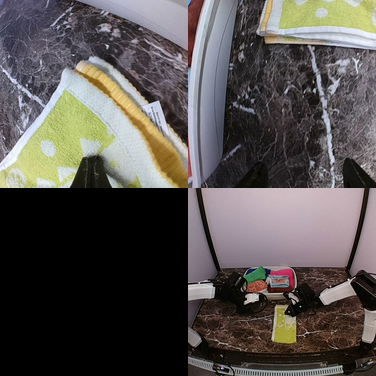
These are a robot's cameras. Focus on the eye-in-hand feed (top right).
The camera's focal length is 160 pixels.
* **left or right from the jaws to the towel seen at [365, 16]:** right
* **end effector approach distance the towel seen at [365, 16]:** 0.11m
